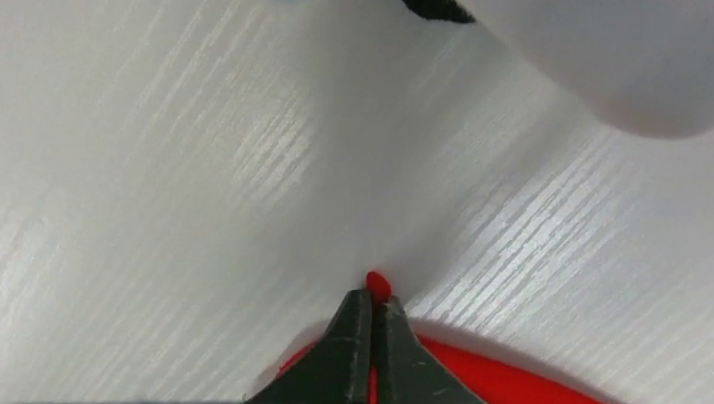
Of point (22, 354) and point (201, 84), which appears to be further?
point (22, 354)

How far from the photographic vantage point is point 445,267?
0.14 m

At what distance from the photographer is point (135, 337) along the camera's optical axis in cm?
16.0

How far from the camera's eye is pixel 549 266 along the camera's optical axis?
14.2 cm

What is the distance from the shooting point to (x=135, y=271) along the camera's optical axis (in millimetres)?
152

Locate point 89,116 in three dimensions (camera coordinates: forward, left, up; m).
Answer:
(0.136, 0.065, 0.021)

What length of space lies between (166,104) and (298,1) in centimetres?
4.0

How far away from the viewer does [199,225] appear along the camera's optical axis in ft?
0.48

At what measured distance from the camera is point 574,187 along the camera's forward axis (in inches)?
5.26

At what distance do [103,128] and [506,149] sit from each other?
0.320 ft

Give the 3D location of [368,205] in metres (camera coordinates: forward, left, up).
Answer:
(0.139, -0.003, -0.001)

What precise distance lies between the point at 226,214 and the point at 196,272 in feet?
0.07

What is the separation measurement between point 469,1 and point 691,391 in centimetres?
14.4

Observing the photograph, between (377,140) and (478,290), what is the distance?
0.160 ft

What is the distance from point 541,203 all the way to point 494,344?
4.3 cm

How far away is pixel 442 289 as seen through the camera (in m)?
0.15

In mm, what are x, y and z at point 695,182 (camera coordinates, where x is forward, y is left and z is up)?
(131, -81, 5)

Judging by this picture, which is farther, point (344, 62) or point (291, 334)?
point (291, 334)

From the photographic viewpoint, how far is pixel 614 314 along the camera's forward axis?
0.477ft

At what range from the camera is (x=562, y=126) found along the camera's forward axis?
12.9 cm

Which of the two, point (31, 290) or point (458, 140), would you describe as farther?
point (31, 290)
